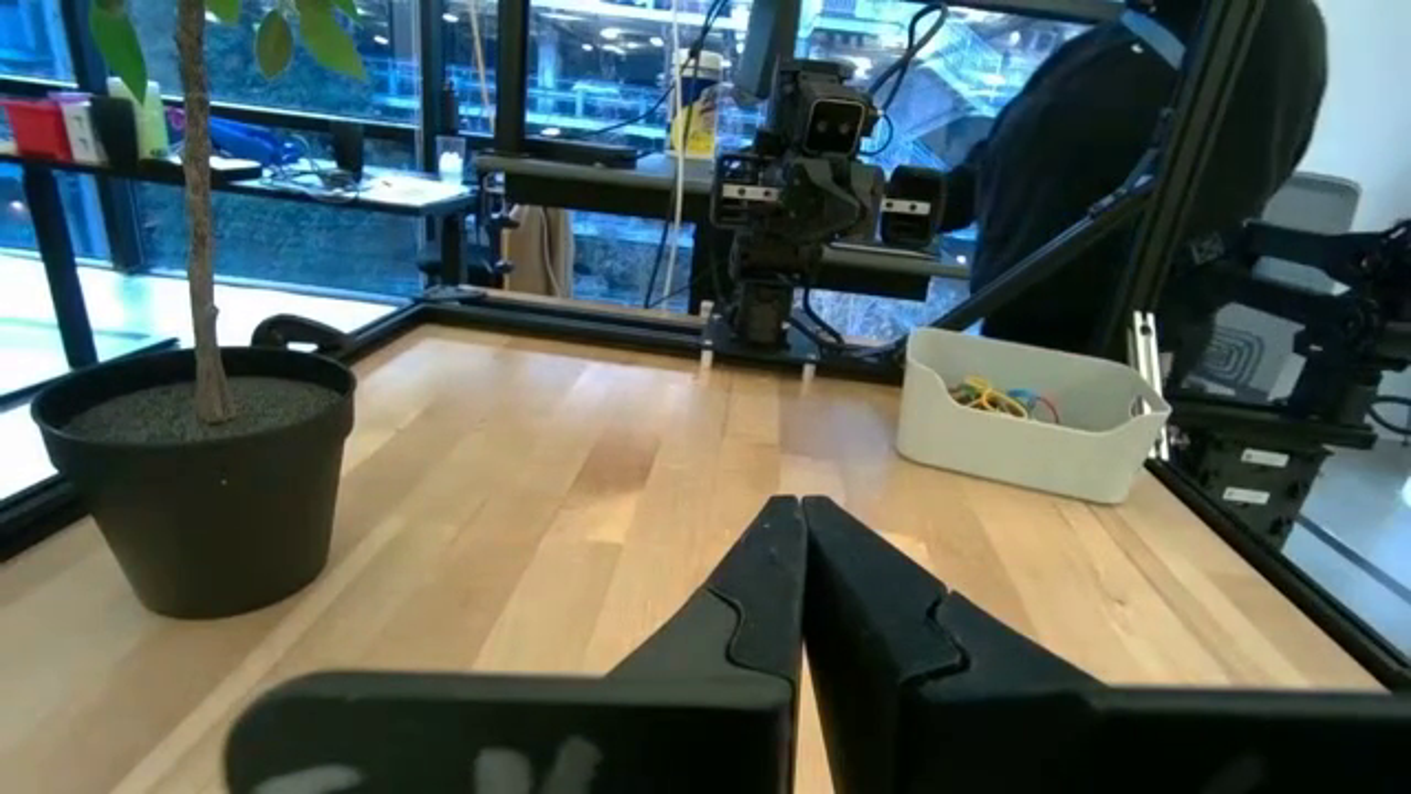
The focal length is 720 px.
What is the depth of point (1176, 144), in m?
0.642
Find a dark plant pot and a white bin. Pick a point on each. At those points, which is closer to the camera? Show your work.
Dark plant pot: pixel (212, 508), depth ≈ 29.2 cm
White bin: pixel (1074, 459), depth ≈ 53.4 cm
Comparison: 29.2 < 53.4
Closer: dark plant pot
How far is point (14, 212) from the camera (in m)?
3.097
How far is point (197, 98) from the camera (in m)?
0.282
